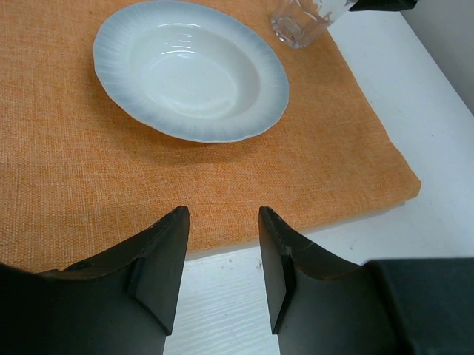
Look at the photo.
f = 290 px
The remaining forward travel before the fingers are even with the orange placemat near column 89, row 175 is 59 mm.
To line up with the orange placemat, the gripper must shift left.
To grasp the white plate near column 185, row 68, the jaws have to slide left.
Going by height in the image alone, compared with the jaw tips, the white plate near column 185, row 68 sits higher.
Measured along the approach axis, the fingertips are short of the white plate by 193 mm.
